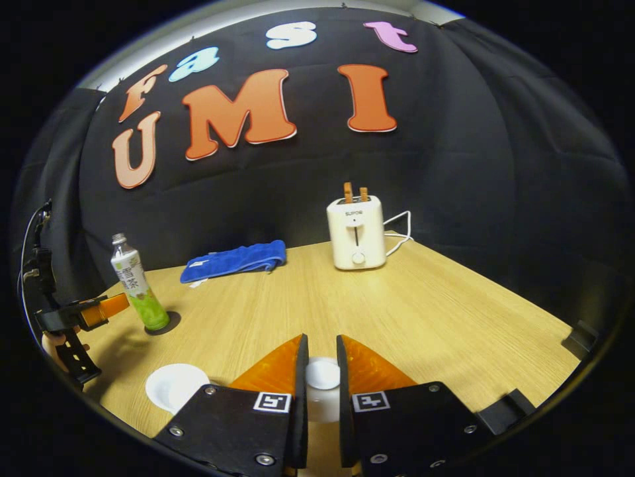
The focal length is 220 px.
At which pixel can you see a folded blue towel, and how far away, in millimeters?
[235,260], 610 millimeters

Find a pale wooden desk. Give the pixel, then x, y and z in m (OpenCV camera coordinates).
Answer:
(436,312), at (0.183, 0.127, 0.267)

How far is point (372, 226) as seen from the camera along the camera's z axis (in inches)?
17.89

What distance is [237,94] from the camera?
49.0 cm

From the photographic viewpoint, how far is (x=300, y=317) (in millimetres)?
329

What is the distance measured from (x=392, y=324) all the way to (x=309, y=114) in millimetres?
657

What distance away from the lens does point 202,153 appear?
1.848 feet

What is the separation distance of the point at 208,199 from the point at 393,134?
0.67 m

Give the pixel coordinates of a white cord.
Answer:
(408, 212)

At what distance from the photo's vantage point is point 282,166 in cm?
61.6

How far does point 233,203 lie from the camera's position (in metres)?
0.65

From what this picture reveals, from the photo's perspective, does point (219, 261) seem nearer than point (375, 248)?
No

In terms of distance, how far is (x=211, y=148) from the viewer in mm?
562

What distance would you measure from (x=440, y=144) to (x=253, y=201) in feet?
2.35

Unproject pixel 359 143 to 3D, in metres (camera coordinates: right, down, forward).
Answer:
(0.134, -0.346, 0.604)

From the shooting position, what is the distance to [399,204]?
27.61 inches

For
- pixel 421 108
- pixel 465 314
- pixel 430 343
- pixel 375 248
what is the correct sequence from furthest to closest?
1. pixel 421 108
2. pixel 375 248
3. pixel 465 314
4. pixel 430 343

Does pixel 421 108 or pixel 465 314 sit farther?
pixel 421 108

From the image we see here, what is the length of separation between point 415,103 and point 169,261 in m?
1.16

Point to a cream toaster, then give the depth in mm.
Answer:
[356, 232], 459 mm

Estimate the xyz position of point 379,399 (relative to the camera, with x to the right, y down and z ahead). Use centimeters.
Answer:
(2.6, 7.6, 6.1)
